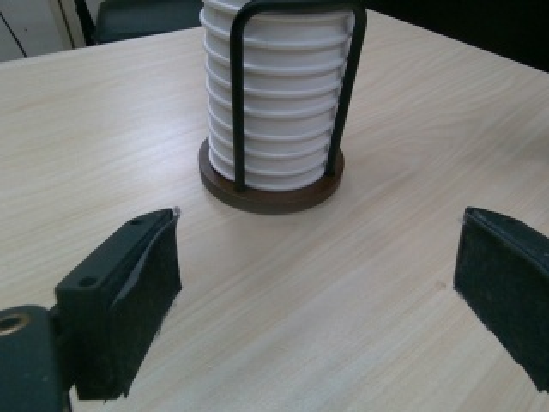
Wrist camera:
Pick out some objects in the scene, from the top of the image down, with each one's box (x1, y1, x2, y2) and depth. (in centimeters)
white cup stack: [201, 0, 353, 192]; 19.1 cm
round wooden cup holder: [199, 139, 345, 215]; 24.2 cm

